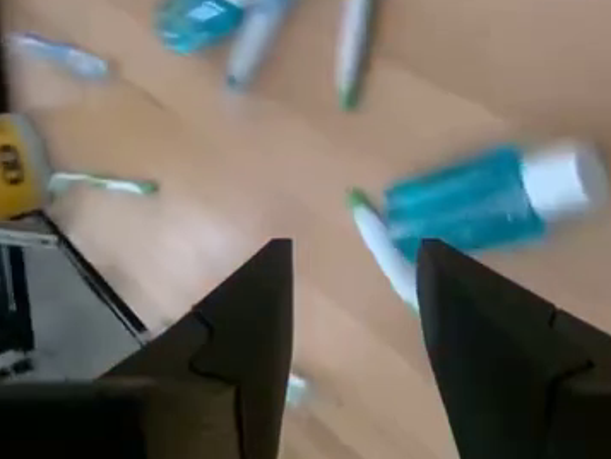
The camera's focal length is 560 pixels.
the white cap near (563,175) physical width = 2.7 cm
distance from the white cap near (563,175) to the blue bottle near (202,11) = 20.0 cm
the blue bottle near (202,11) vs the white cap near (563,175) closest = The white cap
